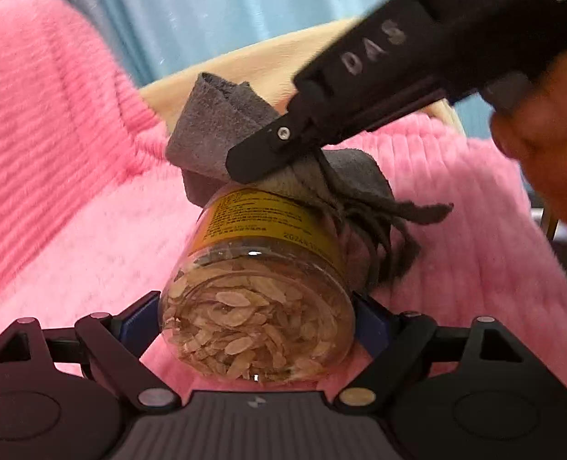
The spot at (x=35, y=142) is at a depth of 35.6 centimeters.
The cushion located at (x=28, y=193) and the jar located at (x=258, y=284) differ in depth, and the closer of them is the jar.
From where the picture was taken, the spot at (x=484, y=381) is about 6.4 centimeters away.
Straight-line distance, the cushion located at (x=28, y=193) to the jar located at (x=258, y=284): 38.3 centimeters.
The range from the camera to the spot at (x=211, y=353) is 12.6 centimeters.
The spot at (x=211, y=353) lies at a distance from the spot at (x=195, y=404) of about 6.6 centimeters.
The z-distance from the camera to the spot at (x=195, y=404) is 6.2 centimeters.
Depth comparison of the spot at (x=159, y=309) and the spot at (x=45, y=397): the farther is the spot at (x=159, y=309).
